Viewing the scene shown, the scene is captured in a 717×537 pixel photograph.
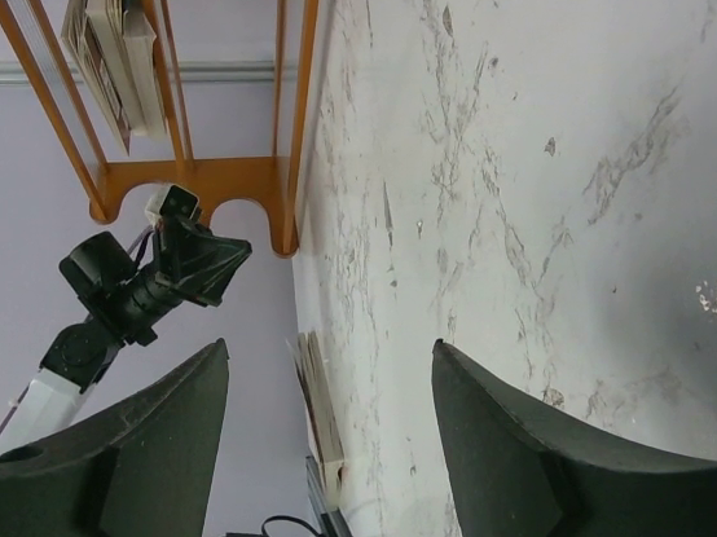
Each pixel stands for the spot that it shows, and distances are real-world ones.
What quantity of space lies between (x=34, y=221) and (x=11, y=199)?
0.173 feet

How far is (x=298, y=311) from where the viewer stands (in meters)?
0.870

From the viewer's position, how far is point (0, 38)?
29.32 inches

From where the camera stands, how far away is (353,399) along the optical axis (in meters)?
0.480

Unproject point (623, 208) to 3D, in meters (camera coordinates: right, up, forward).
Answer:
(0.068, 0.015, 0.133)

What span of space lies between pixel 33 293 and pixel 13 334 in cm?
7.7

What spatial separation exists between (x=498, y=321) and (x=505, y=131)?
7.2 centimetres

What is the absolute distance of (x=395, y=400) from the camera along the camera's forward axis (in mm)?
344

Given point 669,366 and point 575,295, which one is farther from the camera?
point 575,295

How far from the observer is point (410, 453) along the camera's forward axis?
0.322m

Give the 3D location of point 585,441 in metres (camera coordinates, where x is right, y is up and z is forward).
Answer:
(0.034, -0.026, 0.077)

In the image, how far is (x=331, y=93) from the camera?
466 millimetres

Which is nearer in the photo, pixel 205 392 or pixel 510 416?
pixel 510 416

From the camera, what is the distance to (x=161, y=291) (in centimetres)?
53.9

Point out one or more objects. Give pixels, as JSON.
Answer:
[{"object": "shelf", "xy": [287, 101]}]

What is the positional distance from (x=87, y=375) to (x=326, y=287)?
283 mm

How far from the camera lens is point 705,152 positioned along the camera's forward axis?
0.360 ft

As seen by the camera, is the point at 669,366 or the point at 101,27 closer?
the point at 669,366
